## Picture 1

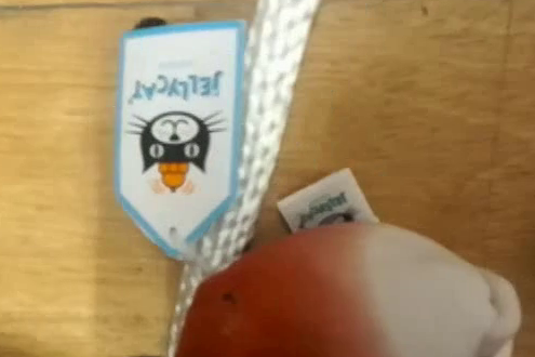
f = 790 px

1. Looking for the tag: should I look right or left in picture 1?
left
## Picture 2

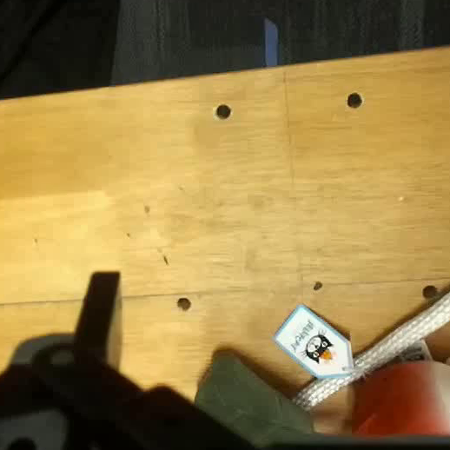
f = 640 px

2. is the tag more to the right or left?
right
